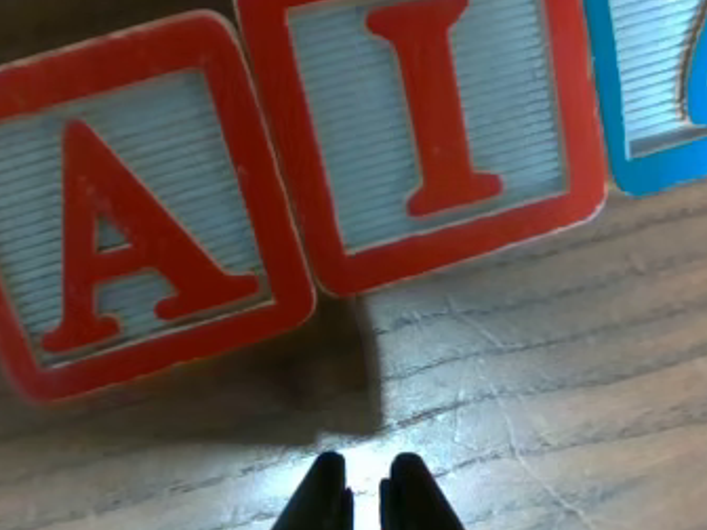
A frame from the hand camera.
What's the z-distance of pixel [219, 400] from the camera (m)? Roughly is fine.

0.10 m

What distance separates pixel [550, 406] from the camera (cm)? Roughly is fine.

11 cm

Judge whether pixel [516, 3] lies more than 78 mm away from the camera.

no

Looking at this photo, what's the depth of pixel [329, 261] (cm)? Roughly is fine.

6 cm

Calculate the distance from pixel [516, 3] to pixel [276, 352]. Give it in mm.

59 mm

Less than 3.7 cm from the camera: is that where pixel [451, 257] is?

no

